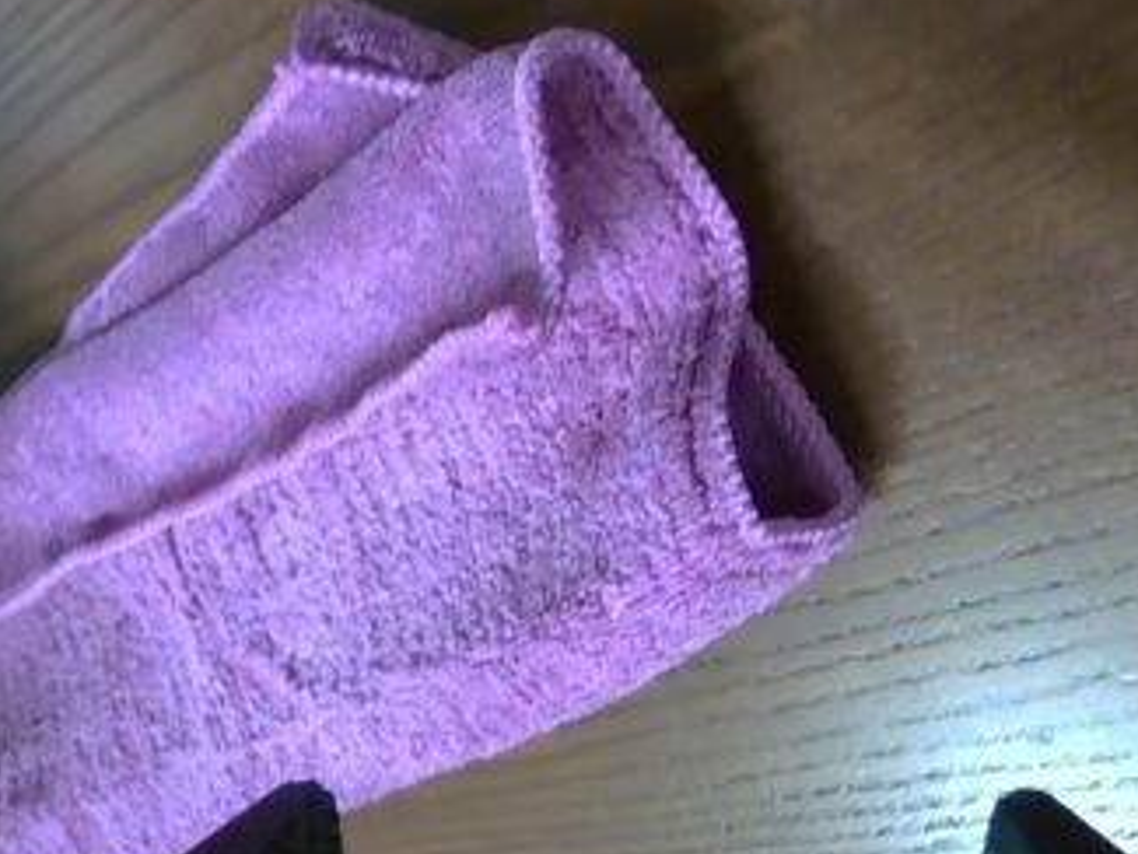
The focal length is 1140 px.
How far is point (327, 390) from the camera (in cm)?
21.1
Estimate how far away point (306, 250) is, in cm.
19.5
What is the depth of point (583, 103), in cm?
16.5
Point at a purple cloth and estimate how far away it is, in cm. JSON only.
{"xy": [404, 467], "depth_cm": 20.8}
